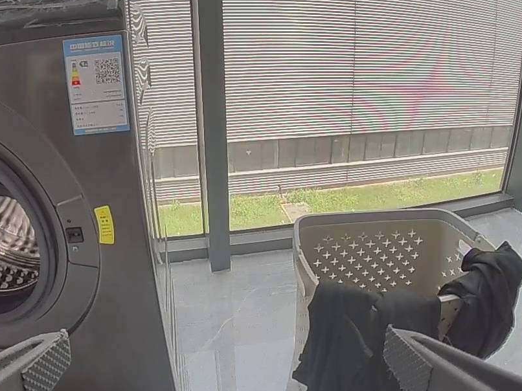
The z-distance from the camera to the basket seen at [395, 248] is 702 millimeters.
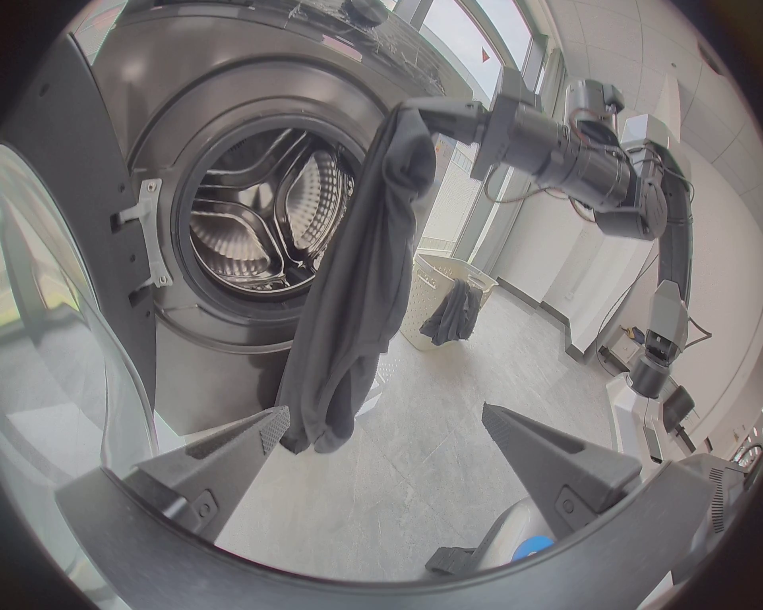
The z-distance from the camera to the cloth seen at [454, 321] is 696 millimeters.
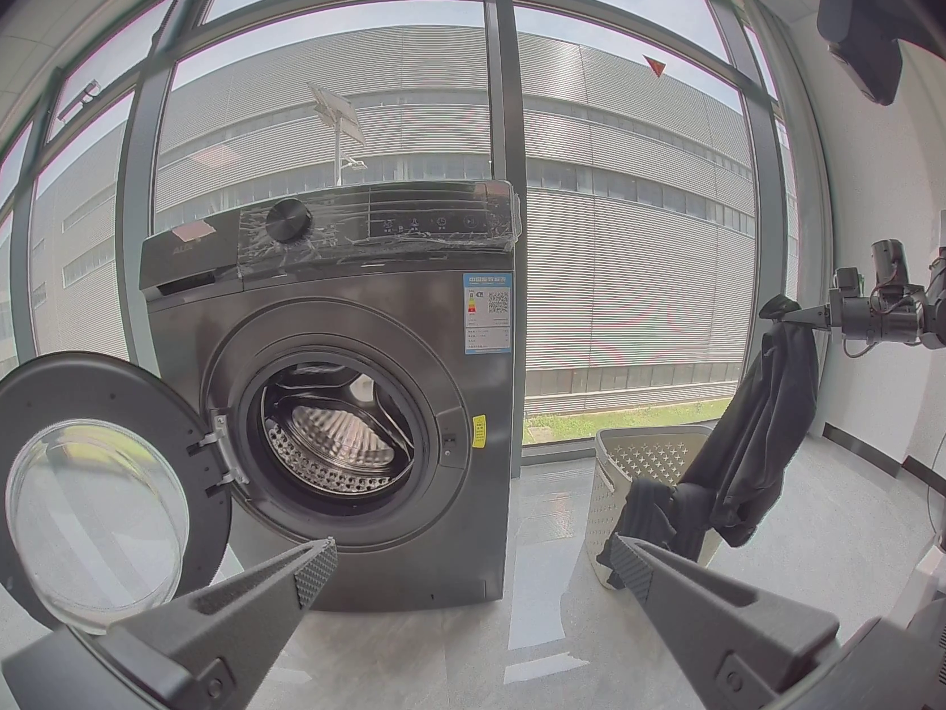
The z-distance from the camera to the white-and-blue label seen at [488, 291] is 382 millimeters.
